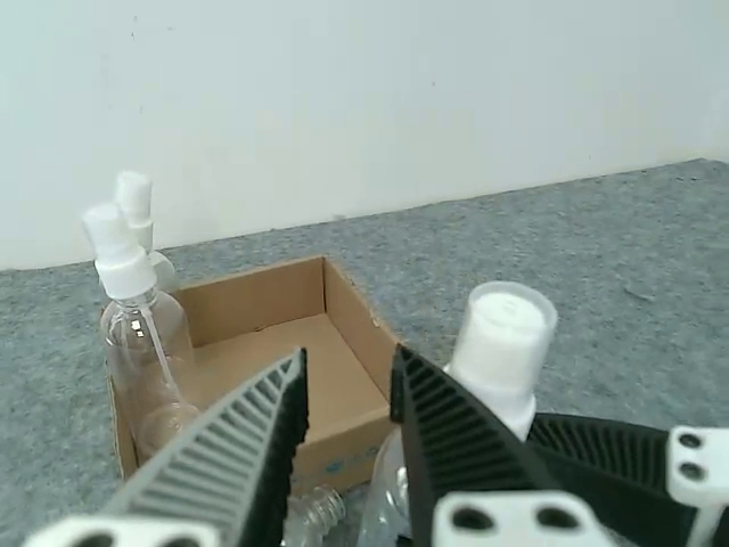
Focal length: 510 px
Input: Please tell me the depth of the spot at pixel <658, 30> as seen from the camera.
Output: ~56.6 cm
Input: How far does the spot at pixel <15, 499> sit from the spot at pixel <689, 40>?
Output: ~76.6 cm
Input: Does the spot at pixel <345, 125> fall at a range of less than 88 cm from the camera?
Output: Yes
